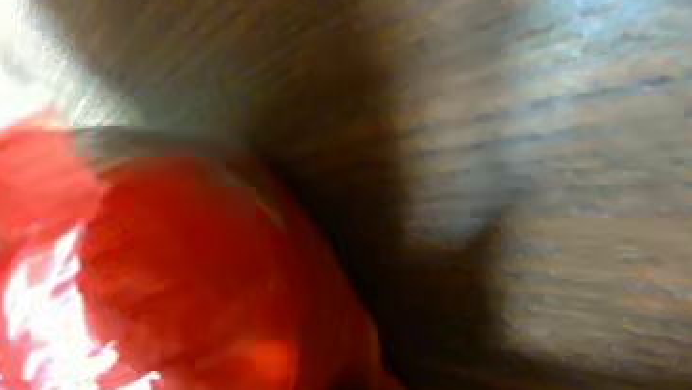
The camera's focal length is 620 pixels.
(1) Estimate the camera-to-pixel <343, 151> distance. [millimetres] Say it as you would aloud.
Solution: Seventy-three millimetres
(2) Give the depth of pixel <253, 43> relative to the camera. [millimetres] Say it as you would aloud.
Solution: Seventy-four millimetres
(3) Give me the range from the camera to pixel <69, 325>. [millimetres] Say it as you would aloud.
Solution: Seventy-one millimetres
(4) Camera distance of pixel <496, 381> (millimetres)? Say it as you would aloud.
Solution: Seventy-eight millimetres
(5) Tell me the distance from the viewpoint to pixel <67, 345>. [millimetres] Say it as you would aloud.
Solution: Seventy-two millimetres
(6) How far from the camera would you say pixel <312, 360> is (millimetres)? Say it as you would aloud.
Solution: Seventy-seven millimetres
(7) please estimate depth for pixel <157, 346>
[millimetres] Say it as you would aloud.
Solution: Seventy millimetres
